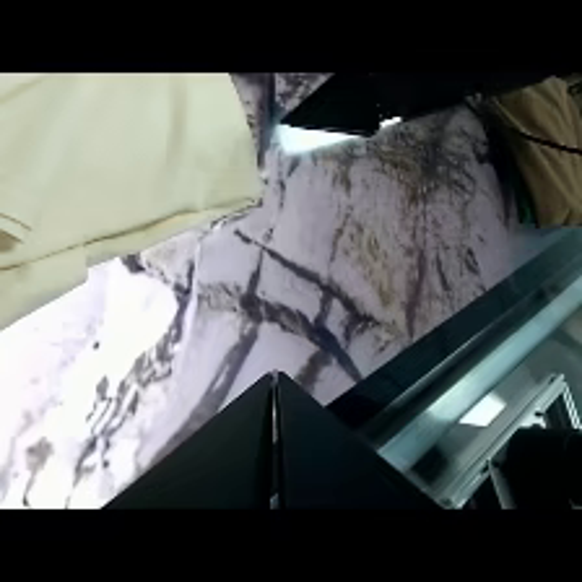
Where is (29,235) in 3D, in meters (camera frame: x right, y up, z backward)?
(-0.159, 0.043, -0.411)

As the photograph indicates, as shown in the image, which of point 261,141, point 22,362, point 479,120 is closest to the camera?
point 22,362

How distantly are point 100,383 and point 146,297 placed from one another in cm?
7.7

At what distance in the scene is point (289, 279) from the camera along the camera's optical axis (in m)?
0.600

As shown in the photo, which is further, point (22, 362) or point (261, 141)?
point (261, 141)

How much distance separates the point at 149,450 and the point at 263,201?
0.824 feet

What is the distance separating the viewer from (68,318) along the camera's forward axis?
0.452 m

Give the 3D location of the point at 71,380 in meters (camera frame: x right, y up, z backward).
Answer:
(-0.144, -0.057, -0.448)

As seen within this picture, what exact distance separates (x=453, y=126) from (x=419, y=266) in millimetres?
210

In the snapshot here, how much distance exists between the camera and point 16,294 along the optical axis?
41.7cm

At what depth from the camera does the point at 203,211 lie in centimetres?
52.4

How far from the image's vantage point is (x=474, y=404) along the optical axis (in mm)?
772

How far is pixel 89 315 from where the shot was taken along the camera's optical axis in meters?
0.463

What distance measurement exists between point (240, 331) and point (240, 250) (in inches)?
2.86

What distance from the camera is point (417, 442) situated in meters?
0.690

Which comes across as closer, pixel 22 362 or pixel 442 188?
pixel 22 362

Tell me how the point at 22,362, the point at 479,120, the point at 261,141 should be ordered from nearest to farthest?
the point at 22,362 → the point at 261,141 → the point at 479,120

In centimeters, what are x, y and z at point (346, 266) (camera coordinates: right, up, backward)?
(7.9, 3.7, -65.9)

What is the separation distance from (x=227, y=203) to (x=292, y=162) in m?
0.116

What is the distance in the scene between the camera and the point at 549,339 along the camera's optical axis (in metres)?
0.916

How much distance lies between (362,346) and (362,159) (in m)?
0.207

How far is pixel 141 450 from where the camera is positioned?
0.478 metres
